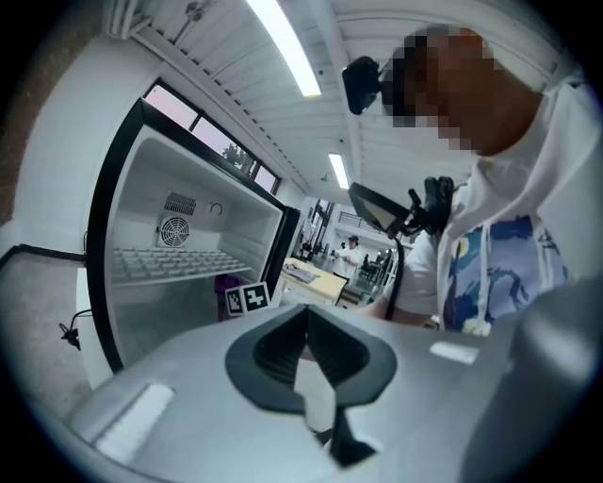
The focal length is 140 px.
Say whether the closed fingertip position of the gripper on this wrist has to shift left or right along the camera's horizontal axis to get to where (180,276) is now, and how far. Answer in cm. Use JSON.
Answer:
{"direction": "left", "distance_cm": 21.5}

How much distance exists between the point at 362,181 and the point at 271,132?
1.985 metres

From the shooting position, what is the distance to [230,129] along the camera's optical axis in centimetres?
193.1

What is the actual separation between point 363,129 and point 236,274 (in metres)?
2.032

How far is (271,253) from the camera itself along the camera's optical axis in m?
0.393

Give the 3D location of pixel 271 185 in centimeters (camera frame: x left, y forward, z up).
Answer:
(75.7, 345.9, 130.1)

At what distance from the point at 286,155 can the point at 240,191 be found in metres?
3.026

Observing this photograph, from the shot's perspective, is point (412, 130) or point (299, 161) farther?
point (299, 161)

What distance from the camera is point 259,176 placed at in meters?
3.011

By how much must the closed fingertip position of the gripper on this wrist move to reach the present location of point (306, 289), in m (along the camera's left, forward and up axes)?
(-0.036, 1.104, -0.412)

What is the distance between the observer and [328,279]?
1.591m

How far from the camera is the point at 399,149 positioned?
1496mm

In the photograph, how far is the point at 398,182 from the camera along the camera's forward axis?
2.215 metres

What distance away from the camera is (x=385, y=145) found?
5.099 ft

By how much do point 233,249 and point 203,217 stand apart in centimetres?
12.7

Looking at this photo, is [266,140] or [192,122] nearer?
[192,122]

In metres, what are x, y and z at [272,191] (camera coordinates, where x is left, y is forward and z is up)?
(0.744, 3.536, 1.175)

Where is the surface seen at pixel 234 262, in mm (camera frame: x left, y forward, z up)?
(184, 364, -71)

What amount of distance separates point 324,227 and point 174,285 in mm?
4078

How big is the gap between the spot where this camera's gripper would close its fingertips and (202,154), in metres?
0.196

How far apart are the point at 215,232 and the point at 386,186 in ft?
10.013

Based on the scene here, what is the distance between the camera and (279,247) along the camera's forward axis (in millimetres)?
395

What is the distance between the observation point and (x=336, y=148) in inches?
80.36

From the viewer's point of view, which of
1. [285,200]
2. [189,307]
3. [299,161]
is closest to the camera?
[189,307]

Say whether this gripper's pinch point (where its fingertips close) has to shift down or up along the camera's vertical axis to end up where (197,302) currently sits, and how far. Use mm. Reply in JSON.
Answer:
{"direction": "down", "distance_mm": 166}

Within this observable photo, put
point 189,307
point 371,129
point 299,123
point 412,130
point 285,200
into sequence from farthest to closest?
point 285,200
point 299,123
point 371,129
point 412,130
point 189,307

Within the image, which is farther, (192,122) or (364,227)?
(364,227)
